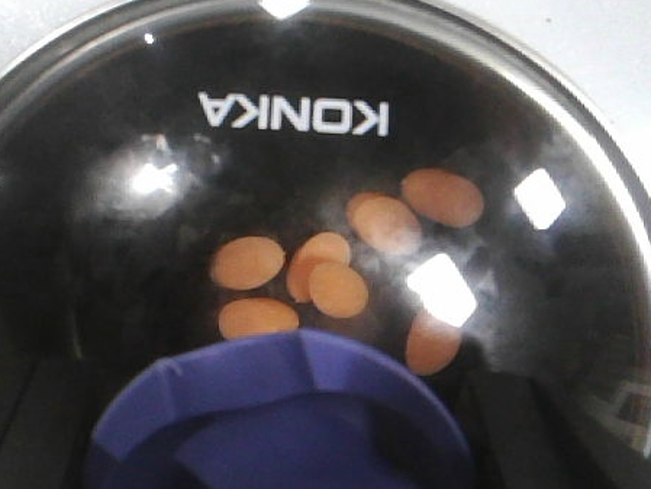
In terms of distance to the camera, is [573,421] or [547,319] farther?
[547,319]

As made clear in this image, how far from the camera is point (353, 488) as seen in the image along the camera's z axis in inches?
3.88

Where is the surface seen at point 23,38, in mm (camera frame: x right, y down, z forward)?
(-96, -66, 225)

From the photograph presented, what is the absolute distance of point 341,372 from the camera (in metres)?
0.094

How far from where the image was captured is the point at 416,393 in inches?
3.82

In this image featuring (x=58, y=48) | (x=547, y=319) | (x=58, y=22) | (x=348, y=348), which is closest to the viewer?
(x=348, y=348)

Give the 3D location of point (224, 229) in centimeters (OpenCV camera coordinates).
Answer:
(-3.1, -0.4, 21.6)

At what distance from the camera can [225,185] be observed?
8.54 inches

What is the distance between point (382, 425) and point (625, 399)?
0.090 m

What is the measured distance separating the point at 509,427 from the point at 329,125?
4.23 inches

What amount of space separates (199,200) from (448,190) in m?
0.080

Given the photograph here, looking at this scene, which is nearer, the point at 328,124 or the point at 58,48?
the point at 58,48

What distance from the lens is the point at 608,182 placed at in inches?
6.60

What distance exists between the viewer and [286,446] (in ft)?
0.317

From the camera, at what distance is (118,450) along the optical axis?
9.3cm

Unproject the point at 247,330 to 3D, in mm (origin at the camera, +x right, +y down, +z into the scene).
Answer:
(-17, 19, 157)

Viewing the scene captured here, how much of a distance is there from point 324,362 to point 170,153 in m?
0.141

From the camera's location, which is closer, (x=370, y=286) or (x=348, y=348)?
(x=348, y=348)

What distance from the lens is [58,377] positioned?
0.330 feet

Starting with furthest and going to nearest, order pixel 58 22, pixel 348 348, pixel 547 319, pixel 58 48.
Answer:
pixel 58 22 → pixel 547 319 → pixel 58 48 → pixel 348 348

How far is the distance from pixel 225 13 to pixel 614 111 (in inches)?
5.35

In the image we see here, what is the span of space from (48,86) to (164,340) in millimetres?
74

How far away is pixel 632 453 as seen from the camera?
0.302 feet
